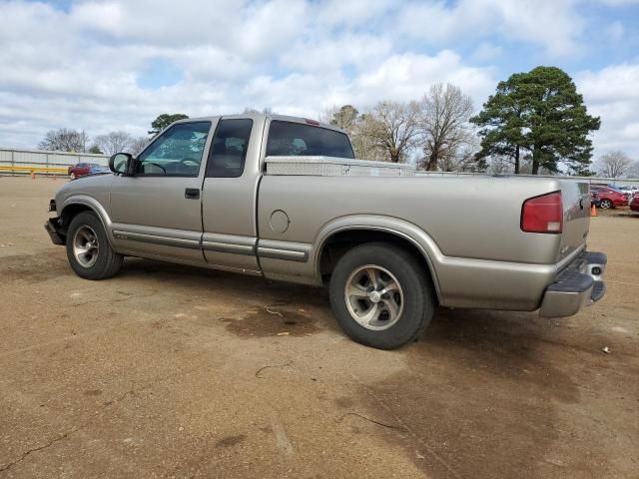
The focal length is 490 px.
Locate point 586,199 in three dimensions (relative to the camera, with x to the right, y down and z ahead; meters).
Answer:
(2.18, -0.33, 3.99)

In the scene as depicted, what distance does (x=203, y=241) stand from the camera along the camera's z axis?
462 cm

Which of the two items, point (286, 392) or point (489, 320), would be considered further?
point (489, 320)

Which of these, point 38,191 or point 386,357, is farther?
point 38,191

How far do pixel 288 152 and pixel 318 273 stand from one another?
4.34 ft

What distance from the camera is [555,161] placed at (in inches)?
1965

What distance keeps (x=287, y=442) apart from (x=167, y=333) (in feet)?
6.15

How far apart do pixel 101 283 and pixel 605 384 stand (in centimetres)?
500

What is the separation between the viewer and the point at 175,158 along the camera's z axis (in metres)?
5.00

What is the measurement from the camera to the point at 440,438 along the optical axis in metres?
2.62

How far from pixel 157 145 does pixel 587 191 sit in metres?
4.13

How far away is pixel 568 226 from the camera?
340 centimetres

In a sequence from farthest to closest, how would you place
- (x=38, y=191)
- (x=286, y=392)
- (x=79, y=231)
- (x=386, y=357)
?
(x=38, y=191) → (x=79, y=231) → (x=386, y=357) → (x=286, y=392)

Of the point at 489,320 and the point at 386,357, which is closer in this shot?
the point at 386,357

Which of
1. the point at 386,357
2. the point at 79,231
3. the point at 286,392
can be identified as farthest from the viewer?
the point at 79,231

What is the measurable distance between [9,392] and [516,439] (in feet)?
9.68

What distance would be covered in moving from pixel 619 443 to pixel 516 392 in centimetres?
68

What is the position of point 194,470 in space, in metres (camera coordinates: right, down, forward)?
(-0.58, 1.08, 2.28)

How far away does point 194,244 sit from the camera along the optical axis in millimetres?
4691

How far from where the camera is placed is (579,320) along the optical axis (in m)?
4.88

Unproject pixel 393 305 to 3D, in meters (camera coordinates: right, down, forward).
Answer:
(0.57, 0.51, 3.74)

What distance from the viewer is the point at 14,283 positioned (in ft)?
18.2

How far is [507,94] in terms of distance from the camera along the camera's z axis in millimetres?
52125
